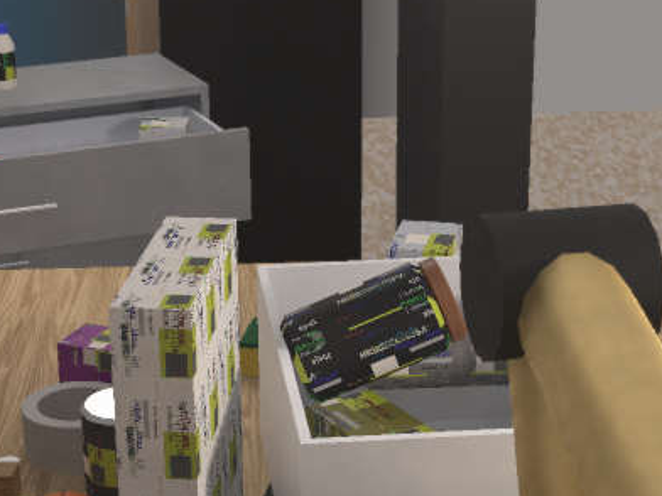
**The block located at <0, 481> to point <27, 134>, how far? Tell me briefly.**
1.33 m or so.

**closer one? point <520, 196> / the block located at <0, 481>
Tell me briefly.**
The block located at <0, 481> sits closer.

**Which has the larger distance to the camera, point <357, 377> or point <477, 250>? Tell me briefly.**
The more distant is point <357, 377>.

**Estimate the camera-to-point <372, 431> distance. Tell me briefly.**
Close to 1.34 m.

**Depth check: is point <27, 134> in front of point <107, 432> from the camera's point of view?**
no

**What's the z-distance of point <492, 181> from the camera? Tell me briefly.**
About 2.45 m from the camera.

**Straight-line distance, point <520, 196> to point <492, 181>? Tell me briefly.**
About 0.05 m.

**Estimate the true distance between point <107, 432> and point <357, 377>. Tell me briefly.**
Around 0.21 m, point to point.

